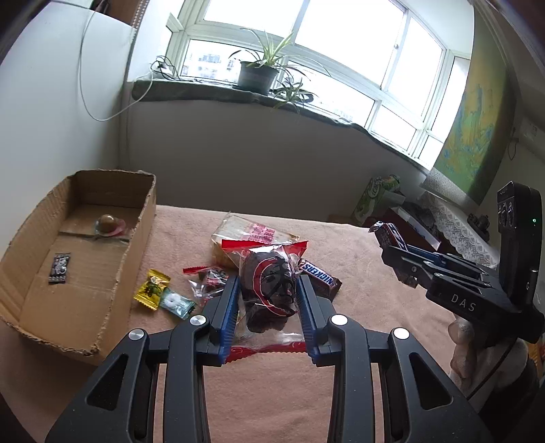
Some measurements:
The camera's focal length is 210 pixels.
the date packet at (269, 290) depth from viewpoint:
11 centimetres
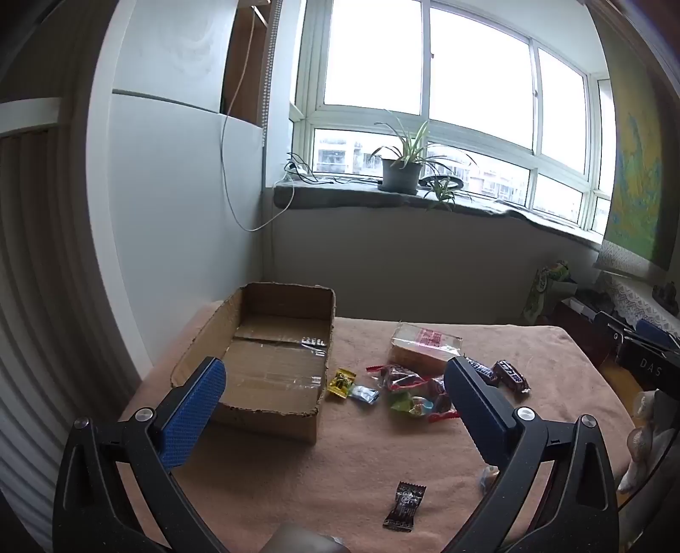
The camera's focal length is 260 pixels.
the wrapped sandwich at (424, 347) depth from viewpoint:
35 centimetres
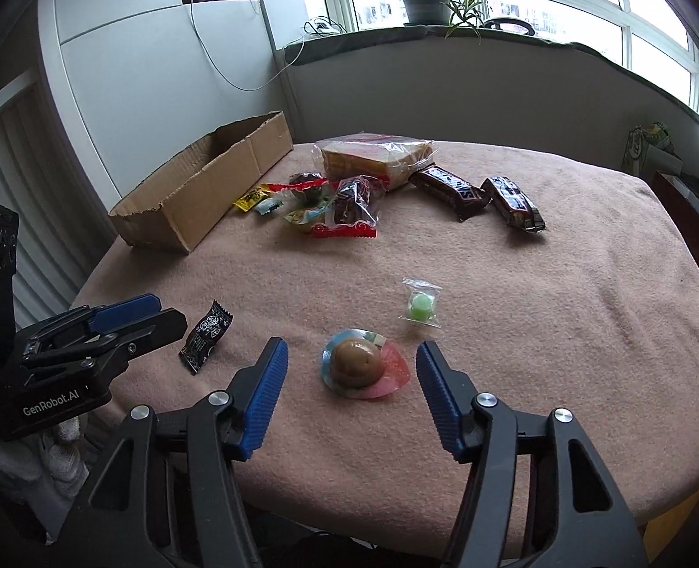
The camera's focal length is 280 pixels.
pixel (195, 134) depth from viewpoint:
48 centimetres
